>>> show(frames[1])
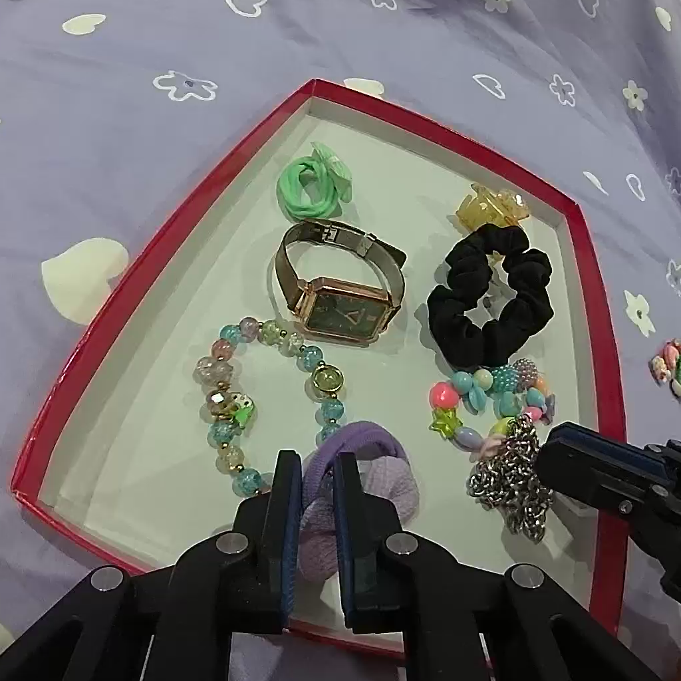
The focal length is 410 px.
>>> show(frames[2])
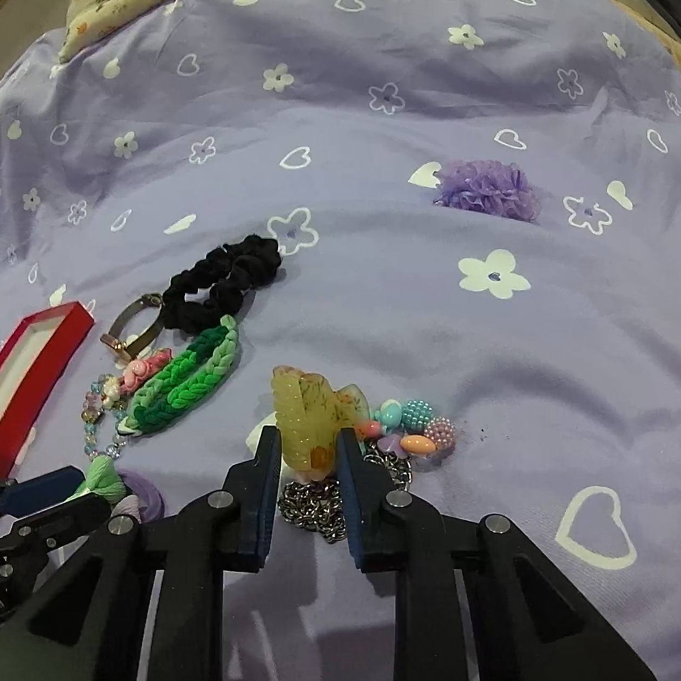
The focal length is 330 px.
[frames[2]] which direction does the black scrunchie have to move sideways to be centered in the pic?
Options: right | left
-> right
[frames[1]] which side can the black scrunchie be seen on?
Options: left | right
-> right
